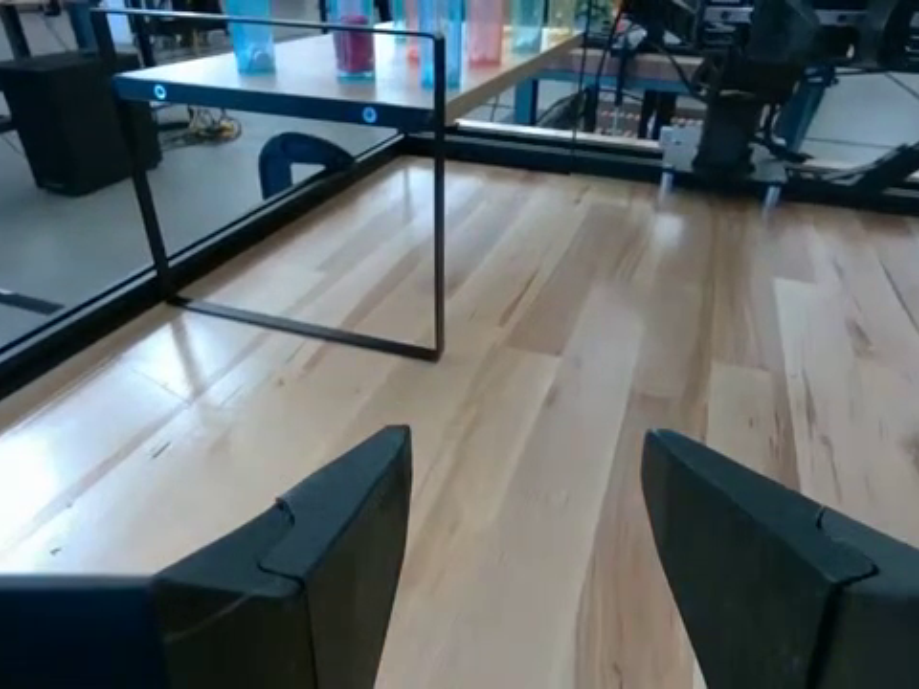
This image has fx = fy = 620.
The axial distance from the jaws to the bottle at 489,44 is 37.1 centimetres.
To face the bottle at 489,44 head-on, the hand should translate 0.7 centimetres to the left and 10.7 centimetres up.
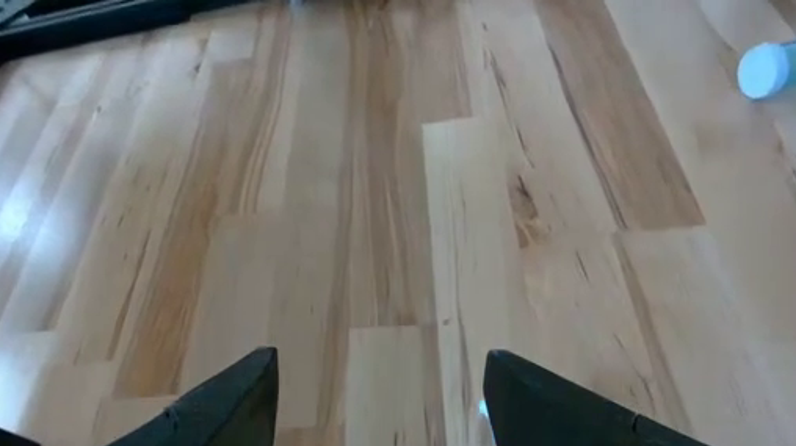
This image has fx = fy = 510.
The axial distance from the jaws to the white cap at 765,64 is 19.2 centimetres.
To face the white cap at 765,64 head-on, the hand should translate 21.0 centimetres to the right and 7.5 centimetres up.
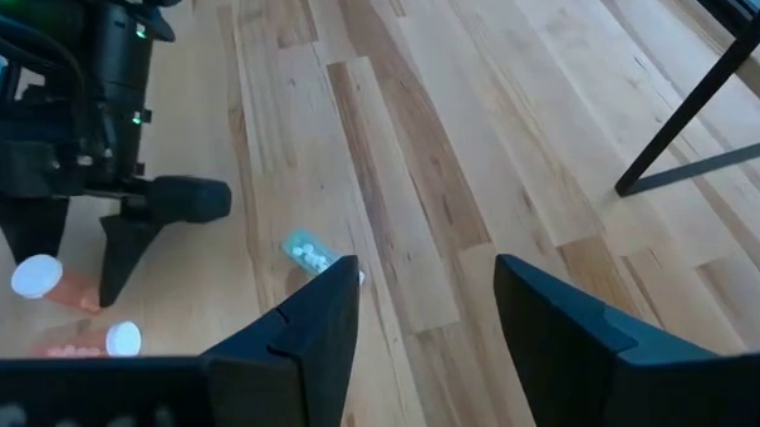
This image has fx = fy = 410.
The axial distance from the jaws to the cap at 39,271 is 12.9 centimetres.
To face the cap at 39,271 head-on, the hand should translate 23.8 centimetres to the left and 7.7 centimetres down.
